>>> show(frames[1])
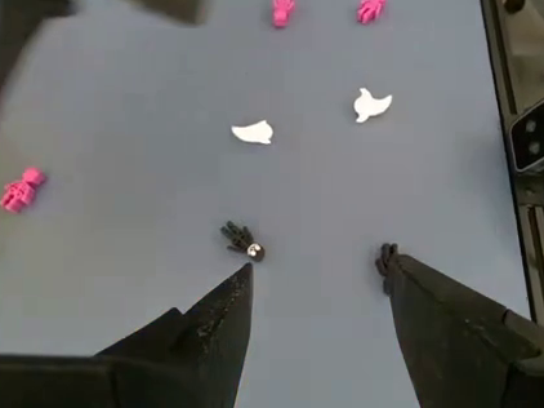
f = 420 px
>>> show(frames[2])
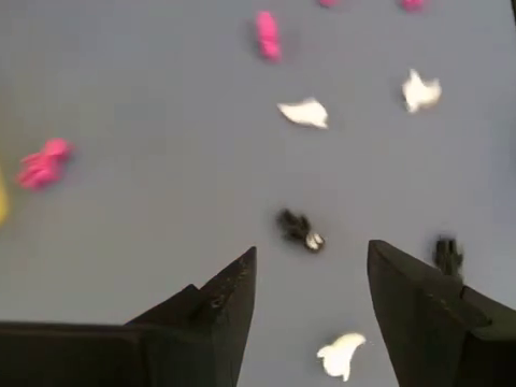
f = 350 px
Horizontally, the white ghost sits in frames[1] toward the right.
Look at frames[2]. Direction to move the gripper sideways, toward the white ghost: right.
